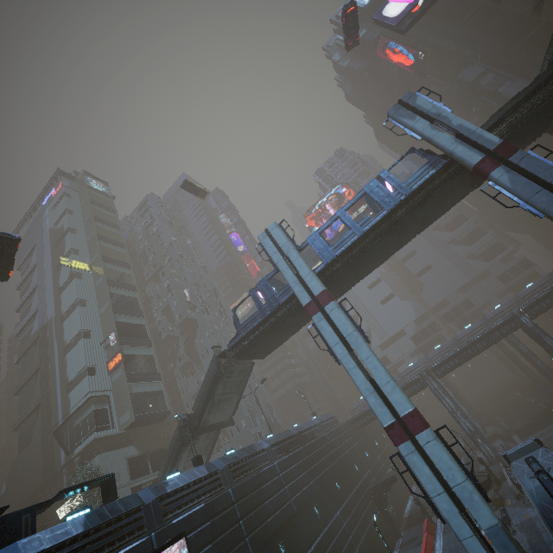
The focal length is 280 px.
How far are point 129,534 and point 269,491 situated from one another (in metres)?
10.7

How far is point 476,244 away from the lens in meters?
73.4

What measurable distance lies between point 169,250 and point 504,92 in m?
71.8

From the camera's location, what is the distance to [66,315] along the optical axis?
44.8 metres

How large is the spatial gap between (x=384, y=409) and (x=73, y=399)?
4038 centimetres

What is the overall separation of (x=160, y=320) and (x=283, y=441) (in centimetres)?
4063

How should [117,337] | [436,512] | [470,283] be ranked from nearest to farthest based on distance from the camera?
[436,512]
[117,337]
[470,283]

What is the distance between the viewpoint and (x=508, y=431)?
1622 inches

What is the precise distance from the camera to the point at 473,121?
2288 inches

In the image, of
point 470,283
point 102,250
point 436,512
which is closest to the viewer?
point 436,512

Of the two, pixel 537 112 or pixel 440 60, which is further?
pixel 440 60

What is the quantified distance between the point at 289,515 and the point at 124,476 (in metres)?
22.3

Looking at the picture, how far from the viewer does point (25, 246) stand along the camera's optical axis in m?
63.0

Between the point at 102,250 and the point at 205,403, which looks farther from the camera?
the point at 102,250

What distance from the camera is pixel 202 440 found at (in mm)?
27047

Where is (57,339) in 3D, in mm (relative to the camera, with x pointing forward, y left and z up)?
(43781, 34683, -9919)

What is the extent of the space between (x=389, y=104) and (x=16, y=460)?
10872 centimetres

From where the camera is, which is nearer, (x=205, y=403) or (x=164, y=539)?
(x=164, y=539)

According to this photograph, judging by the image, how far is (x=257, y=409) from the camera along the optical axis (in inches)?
2046

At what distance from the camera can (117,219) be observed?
205 ft

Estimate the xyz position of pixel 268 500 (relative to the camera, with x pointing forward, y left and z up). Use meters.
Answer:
(20.69, 0.61, -16.78)

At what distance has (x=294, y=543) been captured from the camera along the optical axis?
2011 cm

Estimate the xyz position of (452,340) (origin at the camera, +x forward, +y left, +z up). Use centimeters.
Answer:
(4984, -3170, -1160)
